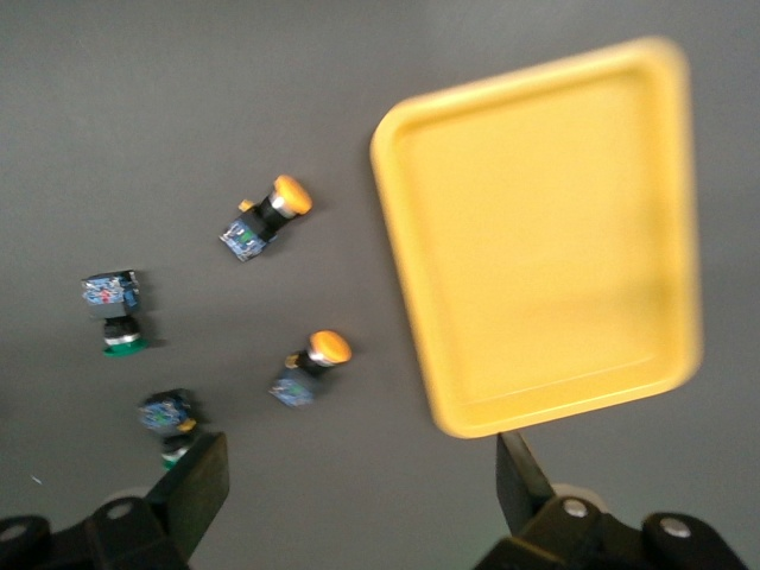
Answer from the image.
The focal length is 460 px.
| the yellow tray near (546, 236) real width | 29.8 cm |
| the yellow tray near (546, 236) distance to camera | 44.6 cm |
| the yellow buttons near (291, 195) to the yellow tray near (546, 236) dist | 24.5 cm |
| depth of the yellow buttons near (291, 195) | 39.9 cm |
